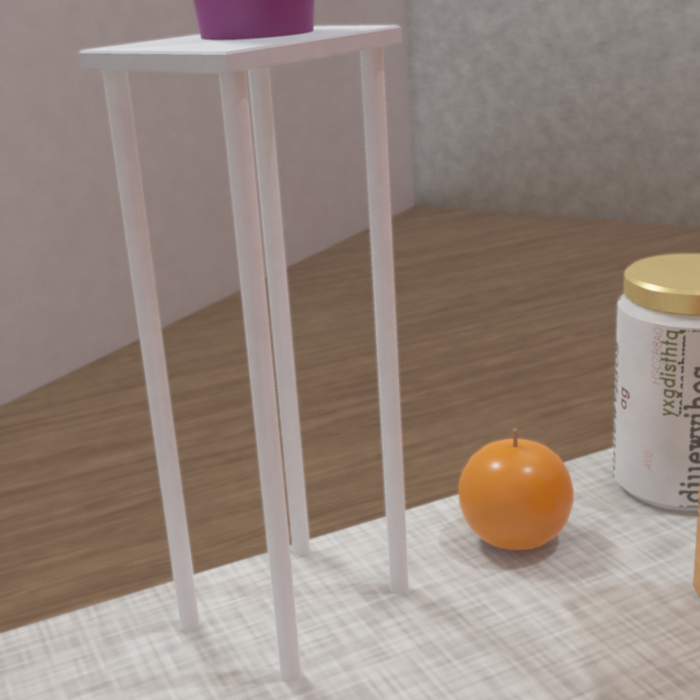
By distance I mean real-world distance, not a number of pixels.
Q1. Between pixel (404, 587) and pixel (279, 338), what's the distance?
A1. As the crow flies, pixel (404, 587) to pixel (279, 338) is 0.5 feet.

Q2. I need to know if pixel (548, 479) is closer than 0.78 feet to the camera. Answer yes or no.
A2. No.

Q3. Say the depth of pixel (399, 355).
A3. Measured from the camera, pixel (399, 355) is 9.4 feet away.

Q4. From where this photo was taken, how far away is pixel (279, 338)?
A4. The scene depth at pixel (279, 338) is 1.8 feet.

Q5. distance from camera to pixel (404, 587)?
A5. From the viewpoint of this photo, pixel (404, 587) is 1.8 feet away.

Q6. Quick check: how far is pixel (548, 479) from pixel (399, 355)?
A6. The estimated distance from pixel (399, 355) to pixel (548, 479) is 7.6 feet.

